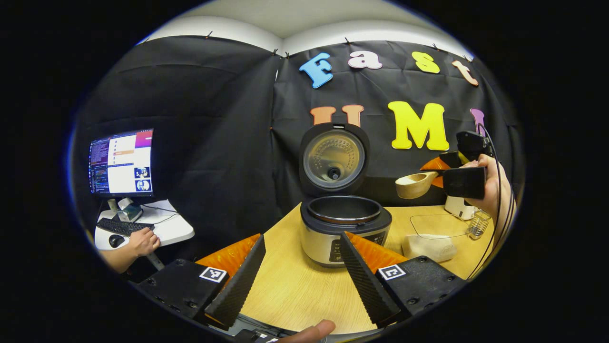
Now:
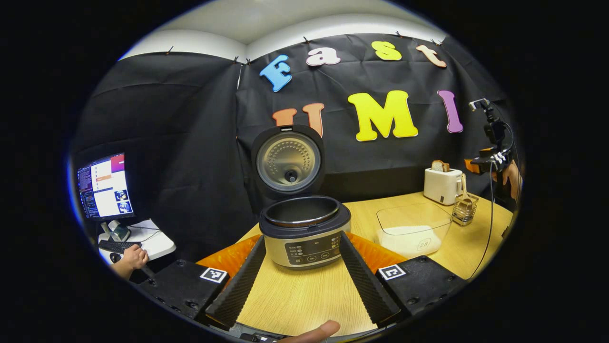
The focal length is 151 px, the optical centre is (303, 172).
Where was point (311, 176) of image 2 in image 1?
[352, 176]
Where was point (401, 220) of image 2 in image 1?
[424, 229]
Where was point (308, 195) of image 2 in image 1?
[346, 194]
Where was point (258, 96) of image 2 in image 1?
[296, 90]
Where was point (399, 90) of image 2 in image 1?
[436, 103]
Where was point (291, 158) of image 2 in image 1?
[337, 156]
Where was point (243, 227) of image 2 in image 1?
[265, 220]
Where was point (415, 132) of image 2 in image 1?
[446, 147]
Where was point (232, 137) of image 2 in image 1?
[267, 128]
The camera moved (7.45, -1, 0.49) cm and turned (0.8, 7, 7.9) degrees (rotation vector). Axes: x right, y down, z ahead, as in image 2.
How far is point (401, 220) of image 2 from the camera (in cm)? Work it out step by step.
Match in image 1: (424, 229)
Lens distortion: too large to triangulate
Depth ≈ 42.9 cm
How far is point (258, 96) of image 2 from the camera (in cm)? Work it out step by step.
Match in image 1: (296, 90)
Lens distortion: too large to triangulate
Depth ≈ 86.6 cm
